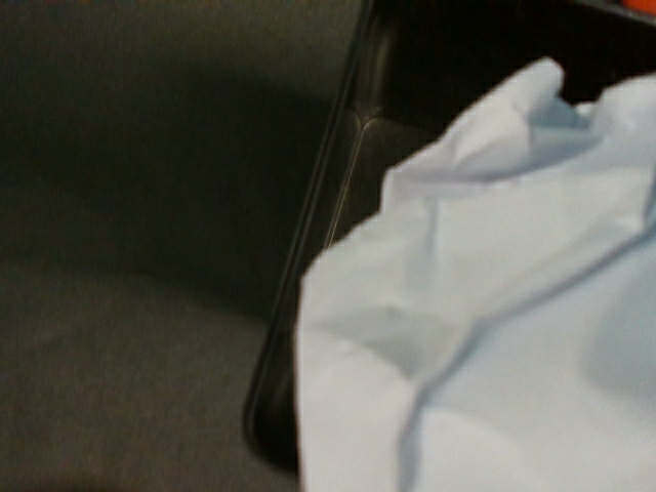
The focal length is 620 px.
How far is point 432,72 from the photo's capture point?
0.176 m

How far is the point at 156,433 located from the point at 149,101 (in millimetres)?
130

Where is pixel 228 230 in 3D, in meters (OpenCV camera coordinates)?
(-0.040, -0.007, 0.246)

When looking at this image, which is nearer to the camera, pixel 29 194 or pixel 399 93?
pixel 399 93

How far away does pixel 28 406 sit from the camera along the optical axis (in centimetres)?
24.8

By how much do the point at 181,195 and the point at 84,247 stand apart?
4.4cm

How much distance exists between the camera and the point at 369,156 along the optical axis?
0.242 m

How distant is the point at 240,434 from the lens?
247 millimetres

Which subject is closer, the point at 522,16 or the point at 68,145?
the point at 522,16

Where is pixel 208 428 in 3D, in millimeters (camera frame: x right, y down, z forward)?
(-48, 72, 247)

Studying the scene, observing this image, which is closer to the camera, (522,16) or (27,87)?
(522,16)

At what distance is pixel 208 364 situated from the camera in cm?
24.7

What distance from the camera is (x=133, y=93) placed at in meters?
0.247

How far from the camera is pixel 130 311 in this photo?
24.7cm

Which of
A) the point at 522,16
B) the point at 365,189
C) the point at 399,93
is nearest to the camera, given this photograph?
the point at 522,16

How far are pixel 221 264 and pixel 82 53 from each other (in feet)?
0.326

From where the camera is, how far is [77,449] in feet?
0.814

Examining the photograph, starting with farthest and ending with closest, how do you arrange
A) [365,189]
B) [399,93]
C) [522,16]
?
[365,189] → [399,93] → [522,16]

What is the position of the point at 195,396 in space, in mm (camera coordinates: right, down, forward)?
(-53, 59, 247)

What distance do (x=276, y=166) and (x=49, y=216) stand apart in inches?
3.60

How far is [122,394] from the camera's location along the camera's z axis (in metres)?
0.247

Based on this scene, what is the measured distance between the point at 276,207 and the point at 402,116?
0.060 metres

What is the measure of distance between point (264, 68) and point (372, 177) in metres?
0.060
